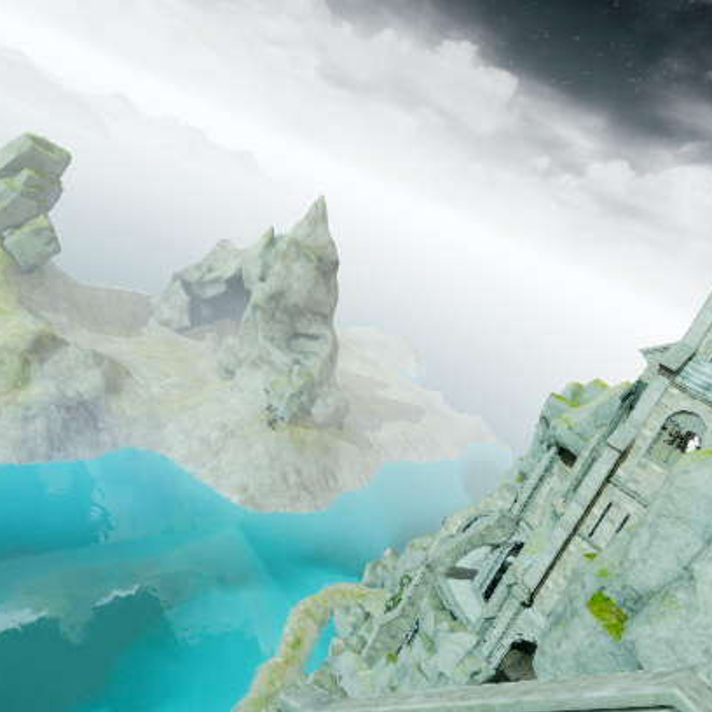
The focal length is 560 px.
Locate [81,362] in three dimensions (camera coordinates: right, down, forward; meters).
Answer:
(-33.19, 0.60, 65.49)

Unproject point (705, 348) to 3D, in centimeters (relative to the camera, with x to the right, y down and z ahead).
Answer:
(1724, -50, 2871)

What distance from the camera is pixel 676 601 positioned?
1142cm

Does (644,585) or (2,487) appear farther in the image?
(2,487)

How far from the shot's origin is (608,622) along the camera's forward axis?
1214 centimetres

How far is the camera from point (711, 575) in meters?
11.0

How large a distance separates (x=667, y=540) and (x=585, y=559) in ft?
8.85

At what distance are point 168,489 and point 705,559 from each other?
61.5m

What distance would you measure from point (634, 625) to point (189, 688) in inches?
1664

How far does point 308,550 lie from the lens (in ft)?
221

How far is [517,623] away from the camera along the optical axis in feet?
109

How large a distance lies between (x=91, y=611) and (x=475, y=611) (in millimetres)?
34164

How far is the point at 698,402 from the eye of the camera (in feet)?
92.3

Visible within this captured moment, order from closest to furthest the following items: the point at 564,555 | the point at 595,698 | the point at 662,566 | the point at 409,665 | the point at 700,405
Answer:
the point at 595,698 → the point at 662,566 → the point at 700,405 → the point at 564,555 → the point at 409,665

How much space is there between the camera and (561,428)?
37.5 meters

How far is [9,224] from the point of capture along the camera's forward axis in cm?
7165

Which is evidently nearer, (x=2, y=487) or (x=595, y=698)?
(x=595, y=698)

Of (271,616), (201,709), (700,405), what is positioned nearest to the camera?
(700,405)

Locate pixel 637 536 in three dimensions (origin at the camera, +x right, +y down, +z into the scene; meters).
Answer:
(6.00, 3.83, 12.62)

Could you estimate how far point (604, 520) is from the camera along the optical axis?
30.7 meters

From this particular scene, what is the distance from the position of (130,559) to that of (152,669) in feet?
41.6

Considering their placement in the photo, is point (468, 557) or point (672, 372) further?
point (468, 557)

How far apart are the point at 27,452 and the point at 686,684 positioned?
61305mm
